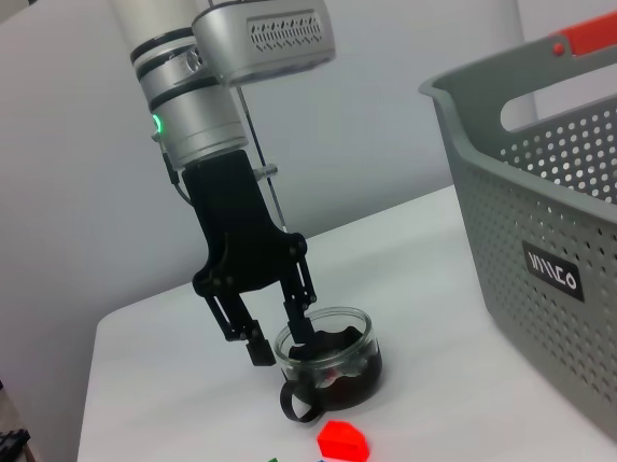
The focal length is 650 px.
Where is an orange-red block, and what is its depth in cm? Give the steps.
Position in the image: (340, 441)
Opposite edges: (318, 436), (368, 445)
Apparent span = sqrt((368 - 318)^2 + (445 - 436)^2) = 51 px
Actual span ≈ 3.4 cm
Distance from the camera = focal length * actual span / apparent span = 650 * 3.4 / 51 = 43.3 cm
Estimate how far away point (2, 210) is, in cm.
77.8
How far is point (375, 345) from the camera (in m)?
0.489
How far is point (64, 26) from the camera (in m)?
0.730
